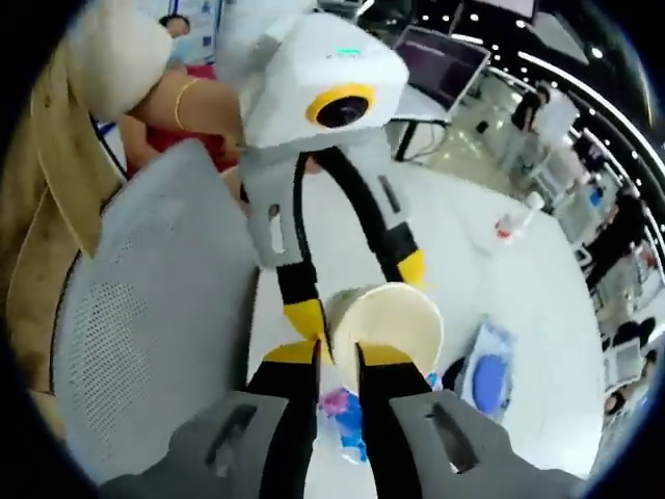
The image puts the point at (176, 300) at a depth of 15.0cm.
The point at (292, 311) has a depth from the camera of 11.5cm.
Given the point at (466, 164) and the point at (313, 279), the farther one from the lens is the point at (466, 164).
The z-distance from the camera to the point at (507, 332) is 27.5cm.
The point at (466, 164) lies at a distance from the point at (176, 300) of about 314.2cm.
